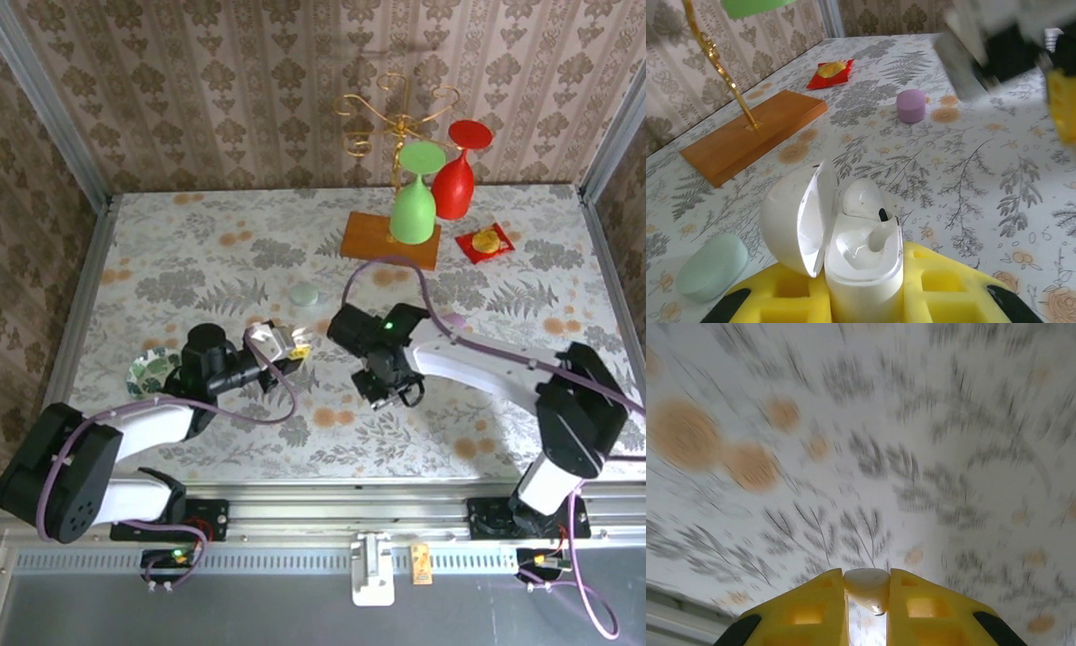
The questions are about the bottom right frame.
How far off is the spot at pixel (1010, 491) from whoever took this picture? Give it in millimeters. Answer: About 170 millimeters.
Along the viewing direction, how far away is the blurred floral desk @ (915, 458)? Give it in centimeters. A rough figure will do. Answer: Around 16 centimeters.
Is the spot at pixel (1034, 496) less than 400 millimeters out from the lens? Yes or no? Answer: yes
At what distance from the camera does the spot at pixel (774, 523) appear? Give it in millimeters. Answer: 170 millimeters or so.
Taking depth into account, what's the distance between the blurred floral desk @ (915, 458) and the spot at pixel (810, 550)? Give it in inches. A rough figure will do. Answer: They're about 4 inches apart.
